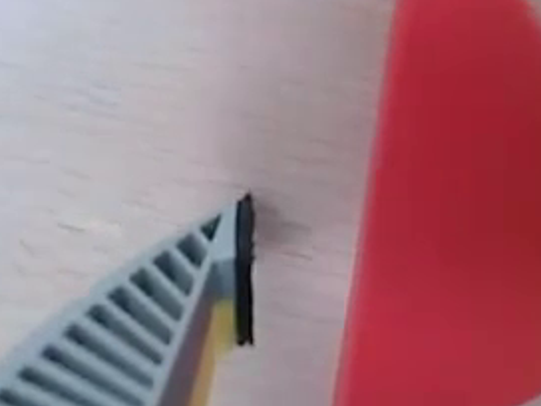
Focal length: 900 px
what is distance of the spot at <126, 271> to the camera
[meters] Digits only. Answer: 0.108
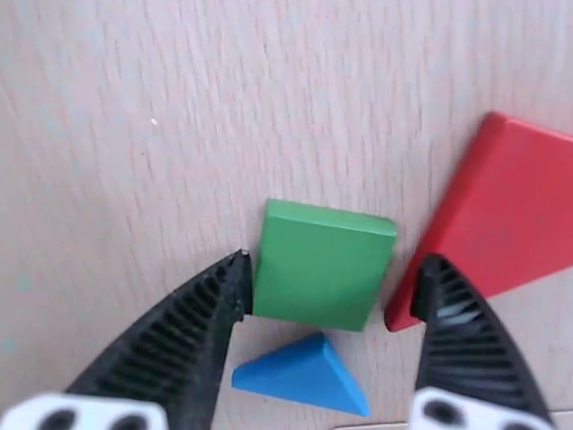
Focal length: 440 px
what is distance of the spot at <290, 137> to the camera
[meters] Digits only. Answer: 0.116
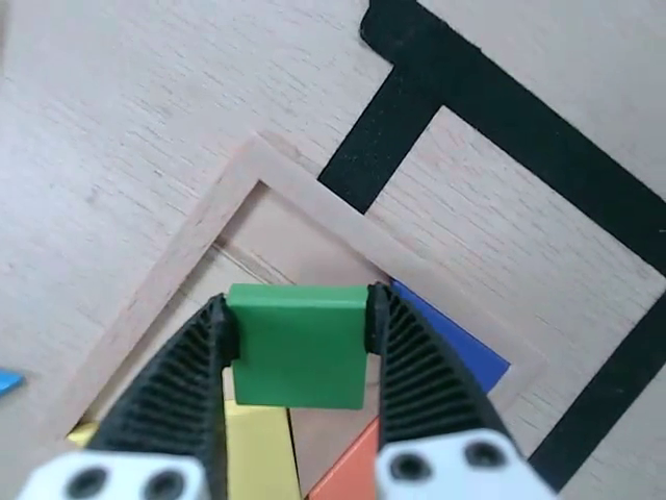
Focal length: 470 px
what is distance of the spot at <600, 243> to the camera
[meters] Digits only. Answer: 0.157
